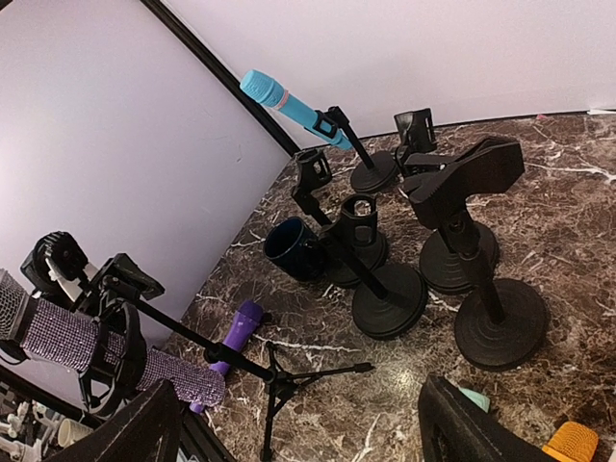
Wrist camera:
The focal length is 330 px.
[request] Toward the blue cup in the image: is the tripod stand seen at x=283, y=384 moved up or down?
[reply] Up.
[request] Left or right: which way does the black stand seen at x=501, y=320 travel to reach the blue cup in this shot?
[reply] Left.
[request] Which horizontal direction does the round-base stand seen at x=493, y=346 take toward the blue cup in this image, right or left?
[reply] Left.
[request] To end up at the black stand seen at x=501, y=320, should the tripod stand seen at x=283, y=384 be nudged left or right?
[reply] Right.
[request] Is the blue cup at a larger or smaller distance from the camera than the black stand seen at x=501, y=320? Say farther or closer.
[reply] Farther.
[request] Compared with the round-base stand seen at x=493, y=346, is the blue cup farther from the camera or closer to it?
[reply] Farther.
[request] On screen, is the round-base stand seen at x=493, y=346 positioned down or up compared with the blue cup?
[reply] Down.
